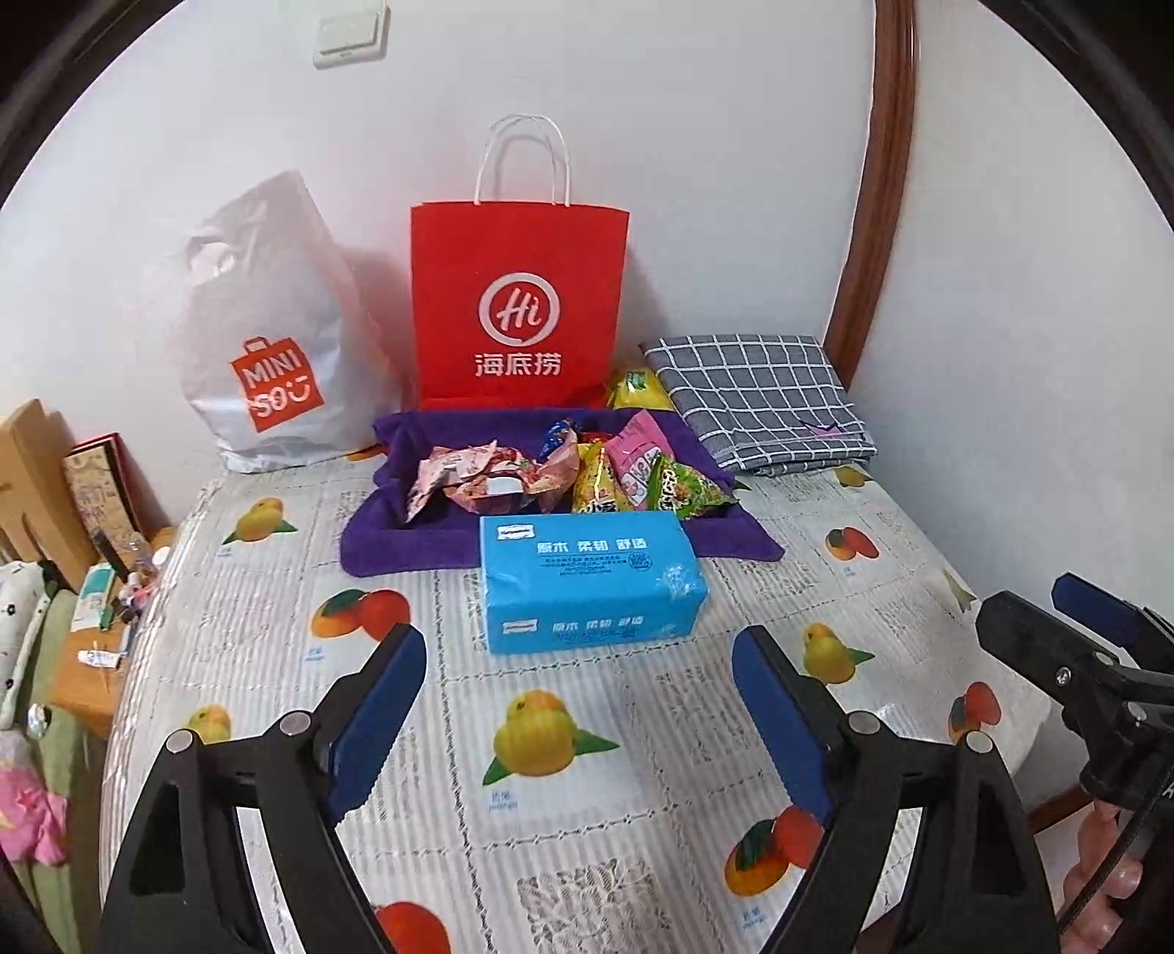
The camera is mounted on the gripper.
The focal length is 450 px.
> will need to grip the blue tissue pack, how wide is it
9.7 centimetres.
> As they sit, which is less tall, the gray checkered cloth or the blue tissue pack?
The blue tissue pack.
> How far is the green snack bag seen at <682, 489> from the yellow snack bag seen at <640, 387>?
22.2 centimetres.
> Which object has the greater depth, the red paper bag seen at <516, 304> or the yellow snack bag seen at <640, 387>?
The yellow snack bag.
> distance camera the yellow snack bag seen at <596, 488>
39.7 centimetres.
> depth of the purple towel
33.7 centimetres.
